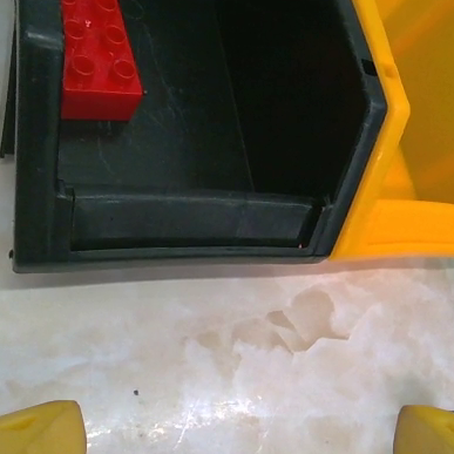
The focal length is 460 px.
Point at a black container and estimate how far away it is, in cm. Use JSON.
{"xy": [237, 163], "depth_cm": 22.3}
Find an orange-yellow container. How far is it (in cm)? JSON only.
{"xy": [444, 192], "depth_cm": 27.1}
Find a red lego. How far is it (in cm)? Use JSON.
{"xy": [101, 89], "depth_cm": 17.8}
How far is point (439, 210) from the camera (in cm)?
21.7
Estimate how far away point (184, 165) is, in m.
0.208
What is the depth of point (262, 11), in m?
0.214
